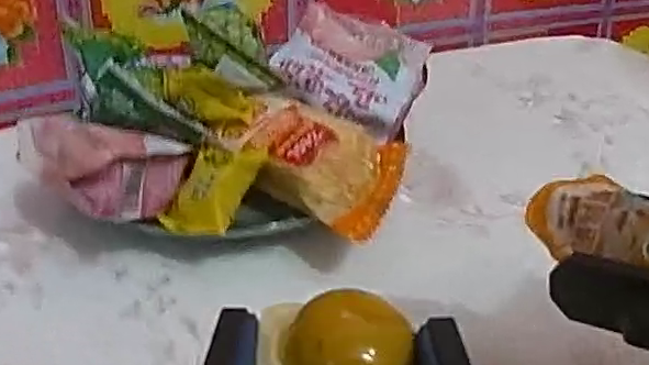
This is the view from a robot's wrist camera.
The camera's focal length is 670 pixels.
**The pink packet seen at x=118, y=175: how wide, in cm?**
approximately 3.5 centimetres

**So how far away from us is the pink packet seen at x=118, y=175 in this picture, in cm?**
approximately 24.8 centimetres

